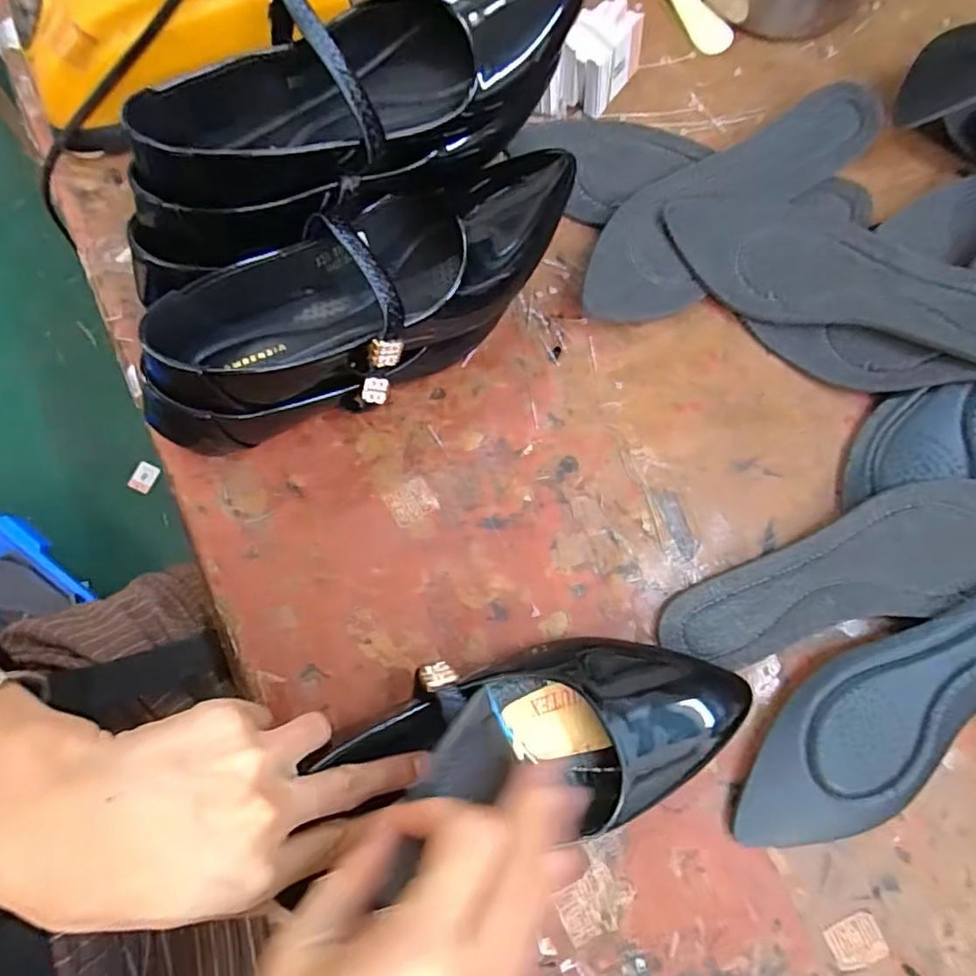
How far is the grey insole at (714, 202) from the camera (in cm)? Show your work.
Edge pixels: (586, 268), (875, 136)
Physical size ≈ 20.4 cm
Size in the image = √((875 − 586)² + (268 − 136)²) = 318 px
Focal length ≈ 590 px
Distance from the camera = focal length × physical size / size in the image = 590 × 20.4 / 318 = 37.8 cm
